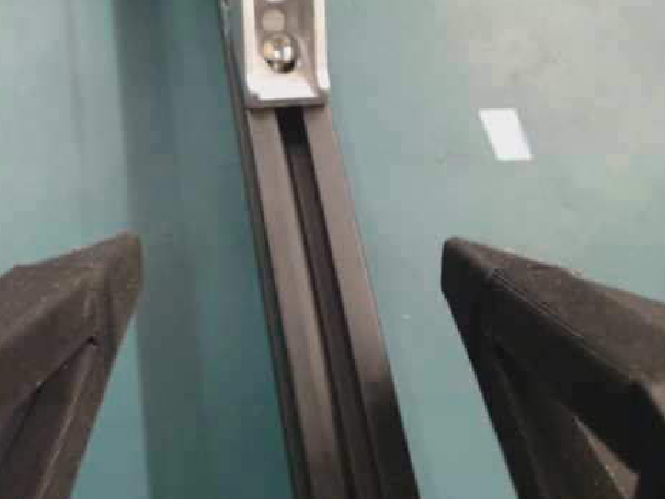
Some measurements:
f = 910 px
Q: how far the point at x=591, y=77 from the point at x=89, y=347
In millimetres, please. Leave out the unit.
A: 189
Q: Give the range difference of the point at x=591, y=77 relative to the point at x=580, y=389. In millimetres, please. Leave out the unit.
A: 171
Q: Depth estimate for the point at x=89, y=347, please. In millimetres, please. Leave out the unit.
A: 144
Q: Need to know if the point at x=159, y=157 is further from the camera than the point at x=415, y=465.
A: Yep
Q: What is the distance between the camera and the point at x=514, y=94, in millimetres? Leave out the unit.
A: 268
